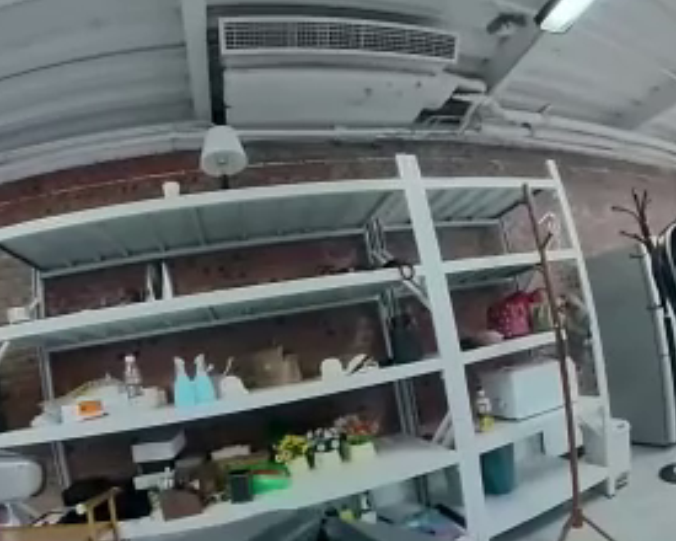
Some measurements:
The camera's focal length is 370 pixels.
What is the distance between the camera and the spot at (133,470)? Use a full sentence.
The spot at (133,470) is at a depth of 1.67 metres.

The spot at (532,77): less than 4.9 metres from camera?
yes

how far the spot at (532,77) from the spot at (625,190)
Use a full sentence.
Taking depth into account, the spot at (532,77) and the spot at (625,190) are 1.68 metres apart.

